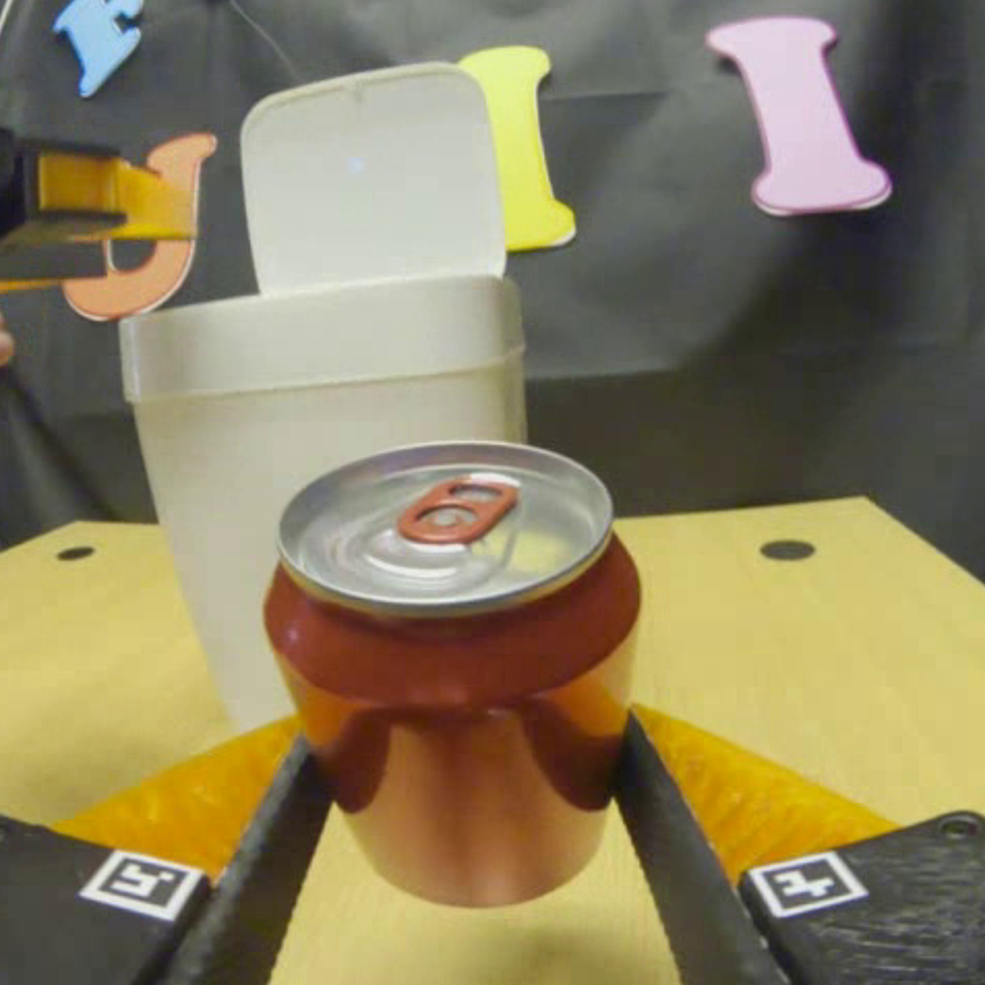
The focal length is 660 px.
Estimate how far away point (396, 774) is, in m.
0.095
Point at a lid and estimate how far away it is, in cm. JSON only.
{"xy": [448, 526], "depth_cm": 10.3}
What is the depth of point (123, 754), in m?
0.331
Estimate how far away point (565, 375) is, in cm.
73.2
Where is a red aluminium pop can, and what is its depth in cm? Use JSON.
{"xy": [448, 615], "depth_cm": 8.6}
